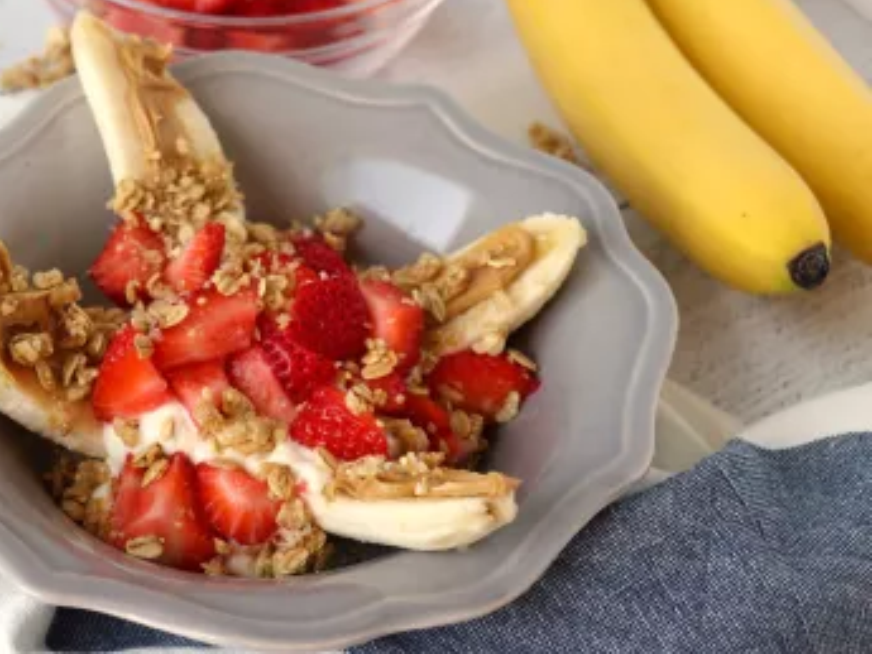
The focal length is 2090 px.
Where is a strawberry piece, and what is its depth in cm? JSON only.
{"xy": [163, 513], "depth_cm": 45.2}
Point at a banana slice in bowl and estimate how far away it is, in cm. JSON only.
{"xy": [140, 104], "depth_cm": 50.4}
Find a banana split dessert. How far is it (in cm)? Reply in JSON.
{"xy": [238, 352], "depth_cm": 47.2}
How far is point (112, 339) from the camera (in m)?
0.48
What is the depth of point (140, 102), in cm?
50.4
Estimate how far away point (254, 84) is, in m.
0.53
